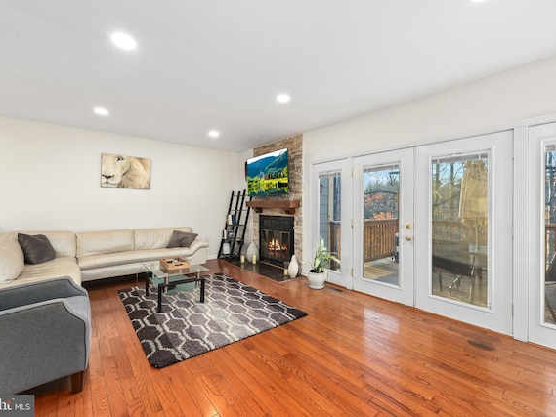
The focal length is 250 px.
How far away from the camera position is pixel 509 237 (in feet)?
8.13

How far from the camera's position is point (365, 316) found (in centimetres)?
292

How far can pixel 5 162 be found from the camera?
12.9 ft

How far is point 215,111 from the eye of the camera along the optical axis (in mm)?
3623

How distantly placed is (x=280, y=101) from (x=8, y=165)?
14.2 ft

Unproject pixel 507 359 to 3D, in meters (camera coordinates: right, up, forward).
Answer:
(1.90, -1.25, 2.09)

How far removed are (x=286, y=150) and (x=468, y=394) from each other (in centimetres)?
394

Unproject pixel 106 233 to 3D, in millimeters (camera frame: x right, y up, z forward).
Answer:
(-3025, -451, 4513)

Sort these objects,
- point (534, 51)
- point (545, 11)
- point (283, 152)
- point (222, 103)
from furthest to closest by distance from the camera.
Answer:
point (283, 152) > point (222, 103) > point (534, 51) > point (545, 11)

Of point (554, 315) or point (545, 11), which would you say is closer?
point (545, 11)

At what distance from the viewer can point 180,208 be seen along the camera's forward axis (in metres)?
5.63

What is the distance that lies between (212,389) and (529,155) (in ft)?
10.9

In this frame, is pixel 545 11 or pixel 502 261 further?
pixel 502 261

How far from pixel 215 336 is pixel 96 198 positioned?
3785 millimetres

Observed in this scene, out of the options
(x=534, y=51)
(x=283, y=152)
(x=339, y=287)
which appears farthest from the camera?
(x=283, y=152)

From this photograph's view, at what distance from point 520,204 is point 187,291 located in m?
3.89

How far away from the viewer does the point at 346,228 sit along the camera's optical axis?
3.95 metres

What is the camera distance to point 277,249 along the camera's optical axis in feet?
17.5

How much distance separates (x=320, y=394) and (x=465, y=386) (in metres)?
1.04

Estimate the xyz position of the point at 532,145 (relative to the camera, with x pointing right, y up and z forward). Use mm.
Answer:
(2324, 572, 2313)

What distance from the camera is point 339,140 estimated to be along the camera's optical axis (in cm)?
401

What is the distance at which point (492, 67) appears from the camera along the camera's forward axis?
2415mm

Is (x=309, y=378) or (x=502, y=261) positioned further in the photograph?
(x=502, y=261)
